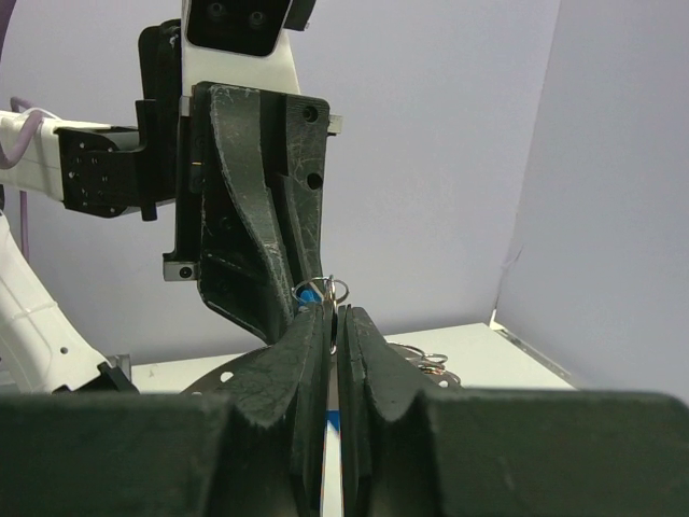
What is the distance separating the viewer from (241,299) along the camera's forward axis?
8.09 inches

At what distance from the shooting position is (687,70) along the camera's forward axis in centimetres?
65.2

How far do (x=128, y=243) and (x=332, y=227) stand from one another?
1.059 ft

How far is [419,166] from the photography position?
83.4 cm

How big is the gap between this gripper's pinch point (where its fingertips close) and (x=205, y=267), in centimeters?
9.2

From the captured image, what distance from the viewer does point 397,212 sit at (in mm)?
852

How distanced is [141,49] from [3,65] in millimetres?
391

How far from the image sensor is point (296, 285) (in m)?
0.183

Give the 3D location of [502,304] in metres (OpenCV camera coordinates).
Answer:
(0.350, 0.101, 1.038)

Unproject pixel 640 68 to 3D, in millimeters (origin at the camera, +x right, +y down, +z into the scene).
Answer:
(455, -293, 712)

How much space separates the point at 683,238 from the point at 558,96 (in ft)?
1.104

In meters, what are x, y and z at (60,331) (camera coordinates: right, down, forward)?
(-0.266, 0.068, 0.435)

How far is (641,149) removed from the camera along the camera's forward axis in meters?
0.724

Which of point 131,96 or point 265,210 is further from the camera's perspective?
point 131,96

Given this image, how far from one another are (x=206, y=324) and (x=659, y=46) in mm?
819

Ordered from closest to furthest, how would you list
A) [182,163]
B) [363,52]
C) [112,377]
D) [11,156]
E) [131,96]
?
[182,163]
[11,156]
[112,377]
[131,96]
[363,52]

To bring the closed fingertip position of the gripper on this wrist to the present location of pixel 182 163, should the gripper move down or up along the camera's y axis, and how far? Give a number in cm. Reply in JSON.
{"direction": "up", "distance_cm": 6.2}

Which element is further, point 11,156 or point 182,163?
point 11,156

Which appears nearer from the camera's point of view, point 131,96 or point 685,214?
point 131,96

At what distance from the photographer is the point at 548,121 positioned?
0.879 metres

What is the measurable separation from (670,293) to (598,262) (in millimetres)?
128

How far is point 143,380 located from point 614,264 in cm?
78.1

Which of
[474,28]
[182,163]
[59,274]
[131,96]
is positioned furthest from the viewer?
[474,28]

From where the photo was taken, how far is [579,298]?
0.854 meters

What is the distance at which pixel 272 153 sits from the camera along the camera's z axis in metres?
0.213

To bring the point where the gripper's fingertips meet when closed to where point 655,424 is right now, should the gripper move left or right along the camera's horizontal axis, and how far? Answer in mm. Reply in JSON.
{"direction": "right", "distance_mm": 25}

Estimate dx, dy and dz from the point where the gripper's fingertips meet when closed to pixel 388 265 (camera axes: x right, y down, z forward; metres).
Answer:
(0.086, -0.005, 0.737)
